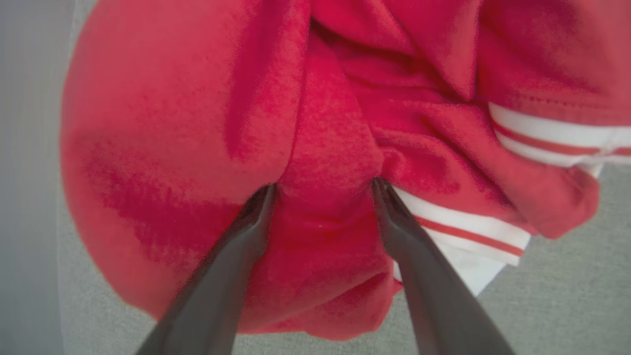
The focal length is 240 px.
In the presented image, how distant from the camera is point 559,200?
7.9 cm

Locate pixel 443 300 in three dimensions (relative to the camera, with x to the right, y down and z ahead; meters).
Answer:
(0.032, 0.032, 0.059)

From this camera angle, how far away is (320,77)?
0.09 meters

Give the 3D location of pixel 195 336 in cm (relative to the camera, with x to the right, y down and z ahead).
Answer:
(-2.7, 3.7, 5.3)

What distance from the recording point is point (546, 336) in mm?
96

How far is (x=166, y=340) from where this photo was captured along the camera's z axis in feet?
0.17

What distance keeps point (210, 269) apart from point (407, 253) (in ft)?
0.19

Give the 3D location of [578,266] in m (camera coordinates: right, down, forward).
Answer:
(0.105, 0.038, 0.090)

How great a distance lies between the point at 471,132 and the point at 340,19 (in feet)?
0.20

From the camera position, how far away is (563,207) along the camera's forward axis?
8.0cm

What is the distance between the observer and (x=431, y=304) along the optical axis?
0.196 ft

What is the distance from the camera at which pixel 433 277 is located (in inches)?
2.54

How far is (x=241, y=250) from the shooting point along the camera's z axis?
2.95 inches

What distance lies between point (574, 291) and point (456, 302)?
8.1 cm

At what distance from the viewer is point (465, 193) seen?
8.8 centimetres
